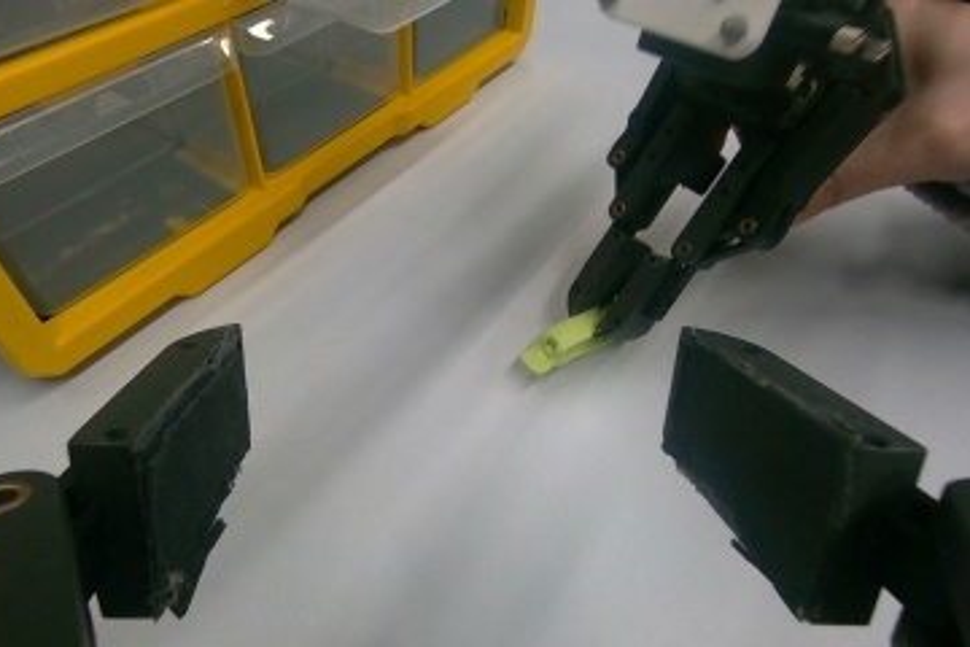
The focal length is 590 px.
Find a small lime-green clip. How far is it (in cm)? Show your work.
Position in the image: (567, 343)
Opposite edges: (523, 361), (596, 326)
Span in the image = √((596 − 523)² + (361 − 326)²) = 81 px
Real span ≈ 3.4 cm
Depth = focal length × real span / span in the image = 590 × 3.4 / 81 = 24.8 cm
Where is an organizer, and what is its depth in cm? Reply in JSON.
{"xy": [71, 171], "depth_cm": 21.9}
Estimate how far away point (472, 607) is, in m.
0.19
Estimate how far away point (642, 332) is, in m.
0.25
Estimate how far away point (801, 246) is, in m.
0.31
